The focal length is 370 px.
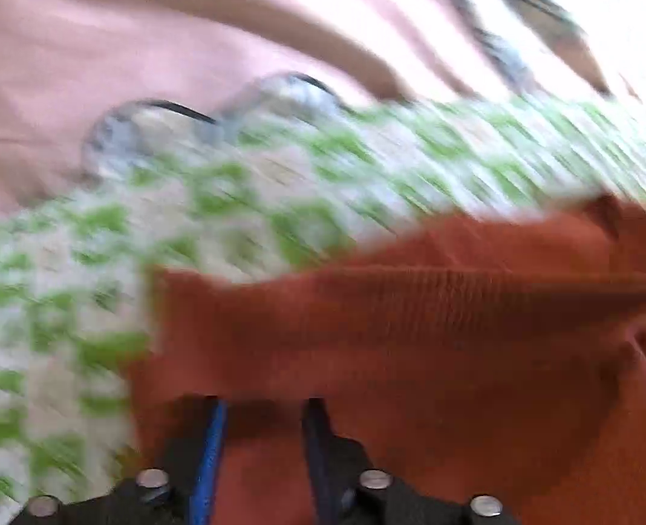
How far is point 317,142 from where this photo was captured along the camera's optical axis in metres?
0.26

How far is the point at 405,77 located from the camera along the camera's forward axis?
283 mm

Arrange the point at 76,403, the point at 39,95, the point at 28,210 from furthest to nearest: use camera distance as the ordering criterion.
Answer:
the point at 28,210 → the point at 39,95 → the point at 76,403

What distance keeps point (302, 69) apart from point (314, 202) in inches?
4.47

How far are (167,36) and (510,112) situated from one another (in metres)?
0.29

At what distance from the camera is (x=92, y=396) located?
0.527ft

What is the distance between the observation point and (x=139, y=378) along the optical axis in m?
0.16

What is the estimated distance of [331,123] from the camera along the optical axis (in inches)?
10.50

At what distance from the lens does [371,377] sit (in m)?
0.15

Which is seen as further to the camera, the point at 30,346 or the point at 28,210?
the point at 28,210

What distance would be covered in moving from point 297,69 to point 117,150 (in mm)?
151

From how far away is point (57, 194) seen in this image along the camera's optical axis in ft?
0.80

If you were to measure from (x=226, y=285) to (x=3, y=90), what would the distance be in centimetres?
22.2

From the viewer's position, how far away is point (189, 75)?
0.23 m

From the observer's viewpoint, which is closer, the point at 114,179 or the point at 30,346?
the point at 30,346

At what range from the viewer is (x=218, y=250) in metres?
0.21

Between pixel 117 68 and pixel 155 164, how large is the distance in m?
0.08

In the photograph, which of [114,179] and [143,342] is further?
[114,179]

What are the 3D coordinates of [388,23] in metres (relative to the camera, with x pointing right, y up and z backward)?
(0.058, 0.188, -0.248)

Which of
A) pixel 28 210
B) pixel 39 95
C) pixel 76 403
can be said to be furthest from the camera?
pixel 28 210

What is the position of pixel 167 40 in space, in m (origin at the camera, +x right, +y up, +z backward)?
(-0.095, 0.154, -0.205)

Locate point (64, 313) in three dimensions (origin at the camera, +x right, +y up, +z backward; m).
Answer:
(-0.159, -0.027, -0.190)
